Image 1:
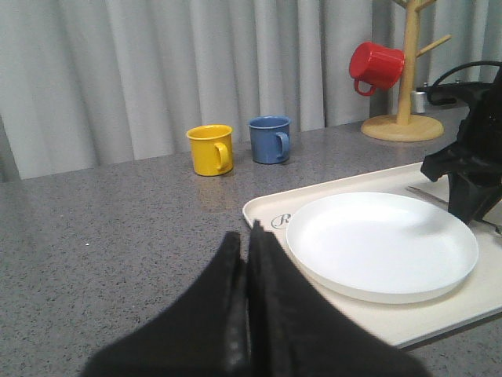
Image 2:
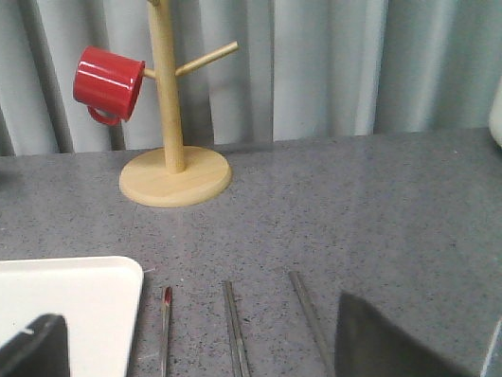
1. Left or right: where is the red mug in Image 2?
left
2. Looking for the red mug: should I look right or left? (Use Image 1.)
right
